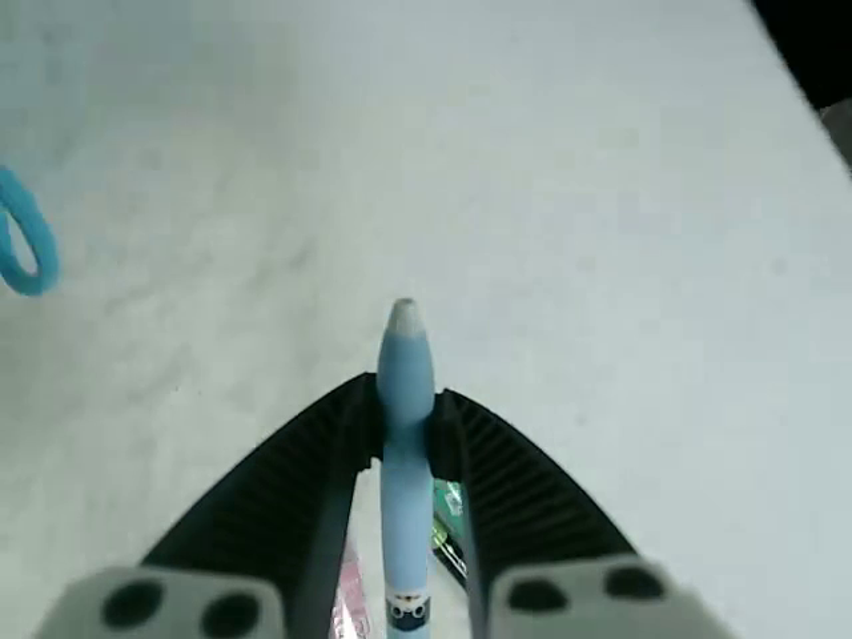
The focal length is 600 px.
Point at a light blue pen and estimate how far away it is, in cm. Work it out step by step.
Position in the image: (402, 361)
Edges: (381, 468), (429, 468)
Apparent span = 429 - 381 = 48 px
Physical span ~ 1.1 cm
Depth = focal length * physical span / apparent span = 600 * 1.1 / 48 = 13.8 cm
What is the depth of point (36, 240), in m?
0.20
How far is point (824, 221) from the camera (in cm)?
30.0
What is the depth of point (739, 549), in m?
0.30
